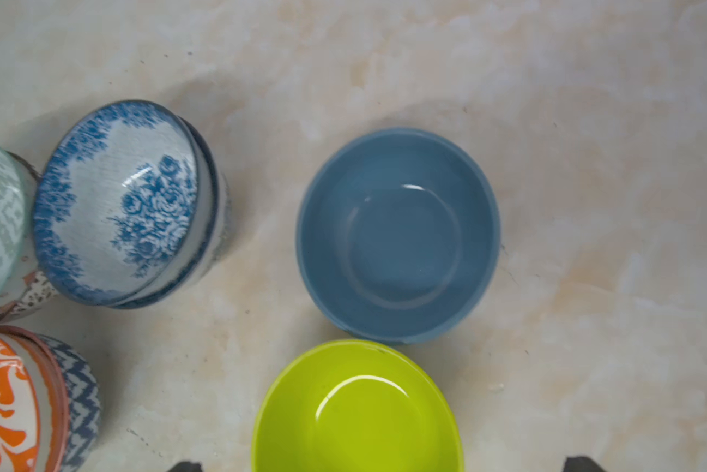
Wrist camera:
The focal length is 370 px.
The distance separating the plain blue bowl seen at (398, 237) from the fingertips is 0.157 meters.
